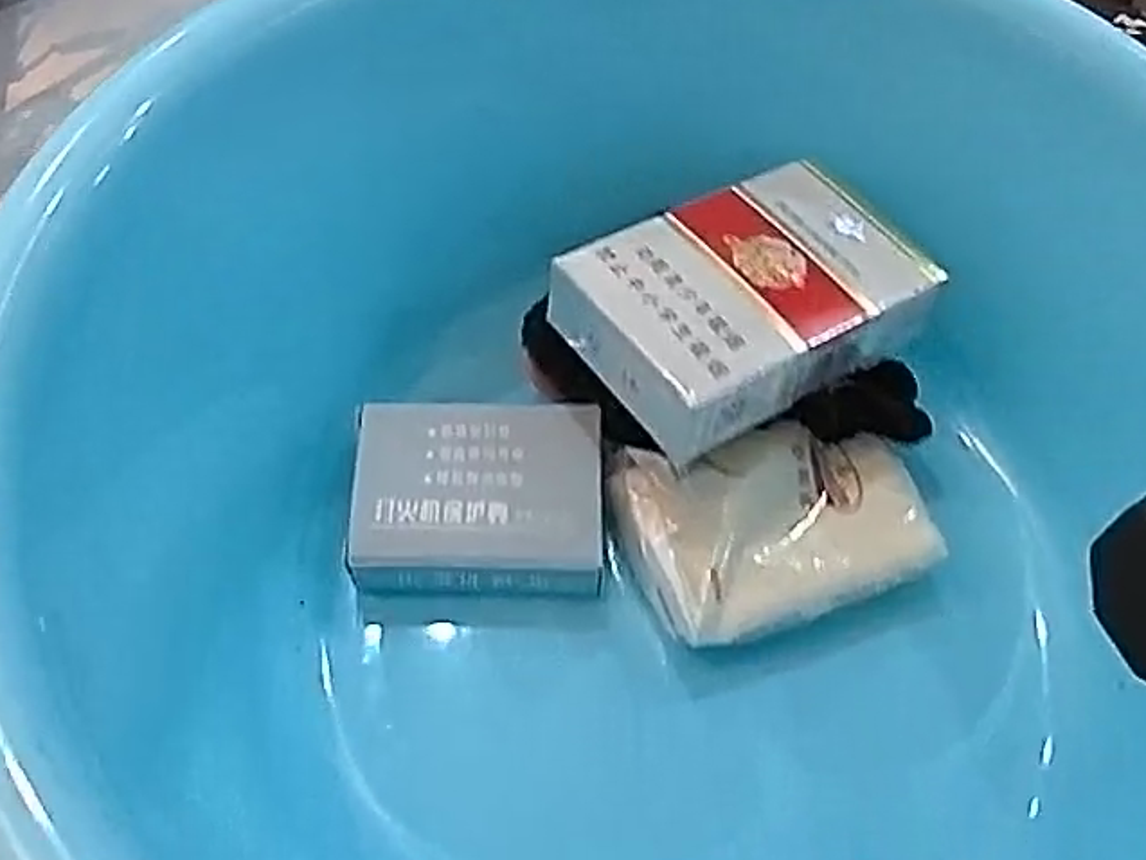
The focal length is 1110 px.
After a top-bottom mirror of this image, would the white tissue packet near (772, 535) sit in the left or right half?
right
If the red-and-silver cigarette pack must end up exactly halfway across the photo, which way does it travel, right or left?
left
